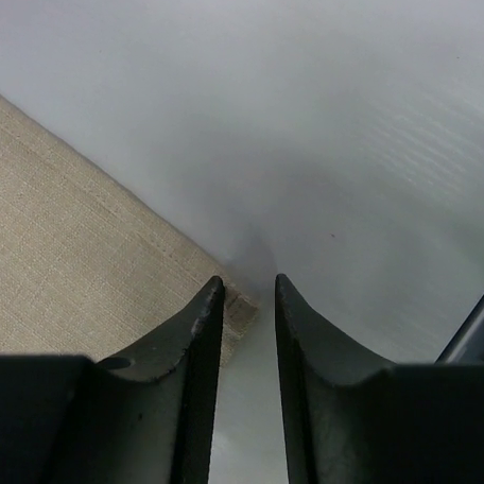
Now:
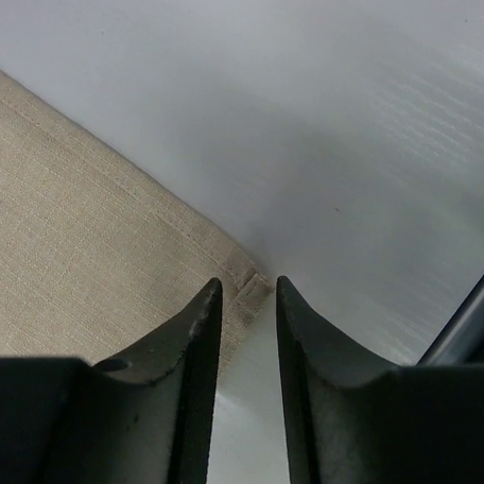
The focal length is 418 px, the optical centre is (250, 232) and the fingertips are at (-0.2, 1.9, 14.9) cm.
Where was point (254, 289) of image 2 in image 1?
[238, 311]
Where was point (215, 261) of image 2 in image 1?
[198, 283]
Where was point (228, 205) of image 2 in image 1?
[213, 226]
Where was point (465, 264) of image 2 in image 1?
[459, 293]
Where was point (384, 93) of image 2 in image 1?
[380, 123]
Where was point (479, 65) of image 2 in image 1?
[471, 99]
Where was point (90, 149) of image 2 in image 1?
[72, 164]
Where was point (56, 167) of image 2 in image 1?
[35, 181]
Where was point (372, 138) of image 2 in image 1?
[366, 165]
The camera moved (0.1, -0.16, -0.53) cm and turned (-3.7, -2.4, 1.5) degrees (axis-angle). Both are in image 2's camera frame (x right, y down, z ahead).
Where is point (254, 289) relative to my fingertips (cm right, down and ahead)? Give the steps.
In image 1: (238, 311)
Lens distortion: small
Corrected for the turn = (238, 311) rotated by (3.7, 2.4, -1.5) degrees = (257, 283)
Disparity in y = 283 − 289 = -6 px, too small to triangulate
Depth ≈ 15.9 cm
Right of the camera = (x − centre x) × depth / focal length = (254 − 250) × 15.9 / 418 = 0.2 cm
Down from the camera = (y − centre y) × depth / focal length = (289 − 232) × 15.9 / 418 = 2.2 cm
From the fingertips = (right, down, depth) − fingertips = (0.2, 2.2, 15.9) − (-0.2, 1.9, 14.9) = (0.4, 0.3, 1.0) cm
Is that point where the fingertips would close? yes
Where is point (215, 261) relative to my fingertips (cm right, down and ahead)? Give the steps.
In image 1: (198, 283)
Lens distortion: small
Corrected for the turn = (198, 283) rotated by (3.7, 2.4, -1.5) degrees = (217, 257)
Disparity in y = 257 − 261 = -4 px, too small to triangulate
Depth ≈ 16.1 cm
Right of the camera = (x − centre x) × depth / focal length = (215 − 250) × 16.1 / 418 = -1.3 cm
Down from the camera = (y − centre y) × depth / focal length = (261 − 232) × 16.1 / 418 = 1.1 cm
From the fingertips = (right, down, depth) − fingertips = (-1.3, 1.1, 16.1) − (-0.2, 1.9, 14.9) = (-1.1, -0.8, 1.2) cm
Is that point where the fingertips would close? maybe
